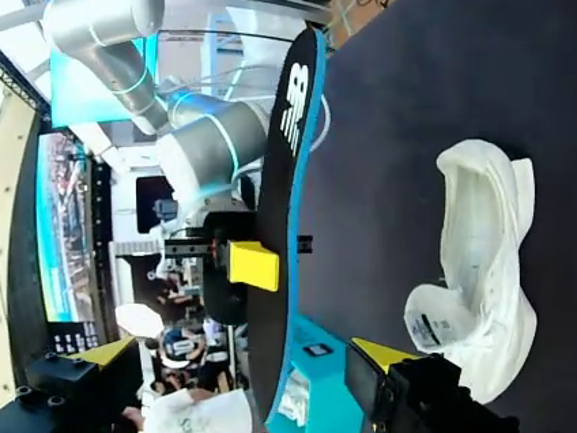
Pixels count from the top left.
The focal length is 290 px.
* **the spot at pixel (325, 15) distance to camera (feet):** 5.7
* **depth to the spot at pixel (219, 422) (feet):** 4.3
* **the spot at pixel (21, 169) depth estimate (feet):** 13.3
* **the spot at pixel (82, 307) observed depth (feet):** 17.7
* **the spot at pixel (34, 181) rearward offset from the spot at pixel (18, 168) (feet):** 2.2
